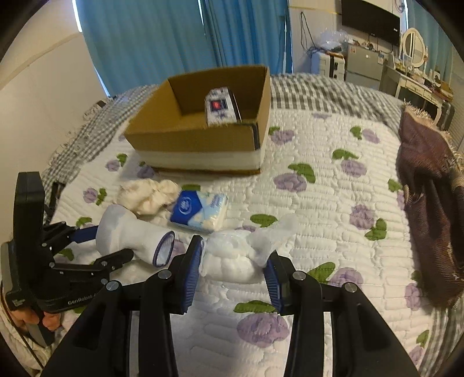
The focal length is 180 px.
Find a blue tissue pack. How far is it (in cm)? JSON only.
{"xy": [200, 212], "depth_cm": 23.2}
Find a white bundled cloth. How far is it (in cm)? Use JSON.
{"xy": [232, 258], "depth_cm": 10.4}
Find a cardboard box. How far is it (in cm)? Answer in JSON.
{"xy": [200, 136], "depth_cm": 21.9}
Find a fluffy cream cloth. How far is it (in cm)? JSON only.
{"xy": [148, 194], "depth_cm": 24.3}
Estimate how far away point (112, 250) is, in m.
0.168
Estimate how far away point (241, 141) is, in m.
0.218
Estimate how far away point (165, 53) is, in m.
0.988
